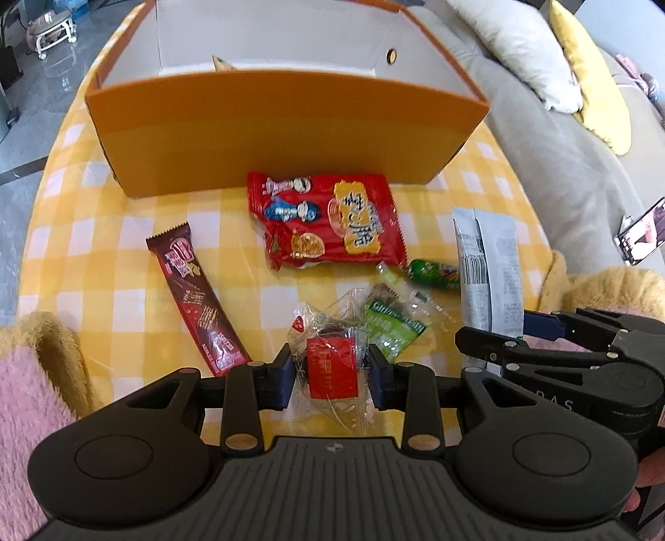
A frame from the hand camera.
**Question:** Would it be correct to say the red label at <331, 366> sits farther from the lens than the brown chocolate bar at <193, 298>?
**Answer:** No.

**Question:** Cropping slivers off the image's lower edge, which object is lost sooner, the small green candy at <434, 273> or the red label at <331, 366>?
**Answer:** The red label.

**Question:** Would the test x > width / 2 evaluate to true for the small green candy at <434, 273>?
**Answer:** Yes.

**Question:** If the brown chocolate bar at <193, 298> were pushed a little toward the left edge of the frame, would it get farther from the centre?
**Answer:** Yes.

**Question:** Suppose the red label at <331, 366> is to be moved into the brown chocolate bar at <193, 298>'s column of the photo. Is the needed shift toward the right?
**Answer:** No.

